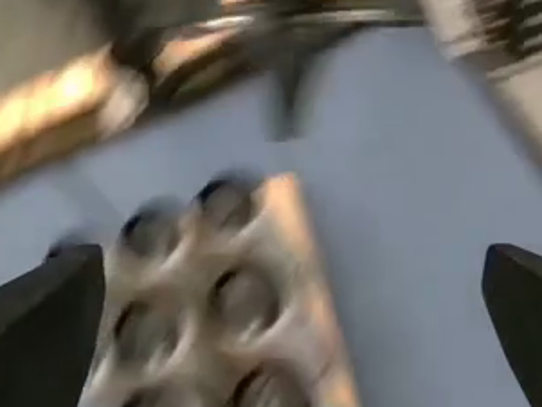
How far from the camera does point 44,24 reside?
2.547m

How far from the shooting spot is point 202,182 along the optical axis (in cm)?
71.5

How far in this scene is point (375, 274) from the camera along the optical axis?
588 mm

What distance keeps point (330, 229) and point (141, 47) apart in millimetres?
303

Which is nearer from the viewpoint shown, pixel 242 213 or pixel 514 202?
pixel 242 213

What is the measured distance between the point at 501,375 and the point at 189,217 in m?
0.299

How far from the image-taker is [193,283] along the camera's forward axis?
1.317 ft

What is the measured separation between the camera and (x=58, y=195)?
2.564 feet

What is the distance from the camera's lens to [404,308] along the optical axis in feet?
1.840

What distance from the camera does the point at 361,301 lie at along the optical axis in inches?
22.74

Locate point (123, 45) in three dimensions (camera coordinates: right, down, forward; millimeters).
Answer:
(-173, -184, 661)

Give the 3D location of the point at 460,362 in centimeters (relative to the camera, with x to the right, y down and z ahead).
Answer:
(16.3, 13.8, 52.2)

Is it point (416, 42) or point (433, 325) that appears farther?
point (416, 42)

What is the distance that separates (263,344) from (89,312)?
0.283 meters

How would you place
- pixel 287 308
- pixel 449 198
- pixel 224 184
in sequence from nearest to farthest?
1. pixel 287 308
2. pixel 224 184
3. pixel 449 198

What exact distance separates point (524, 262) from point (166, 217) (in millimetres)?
346

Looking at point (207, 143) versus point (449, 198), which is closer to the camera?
point (449, 198)

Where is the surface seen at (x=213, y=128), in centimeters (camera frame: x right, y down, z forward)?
(-7.6, -9.8, 75.7)

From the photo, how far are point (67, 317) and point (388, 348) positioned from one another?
49.2 centimetres

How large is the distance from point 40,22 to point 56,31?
0.490 ft

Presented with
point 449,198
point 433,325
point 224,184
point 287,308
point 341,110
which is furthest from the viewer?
point 341,110

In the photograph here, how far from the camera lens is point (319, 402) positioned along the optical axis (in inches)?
13.41

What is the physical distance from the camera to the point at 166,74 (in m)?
0.714
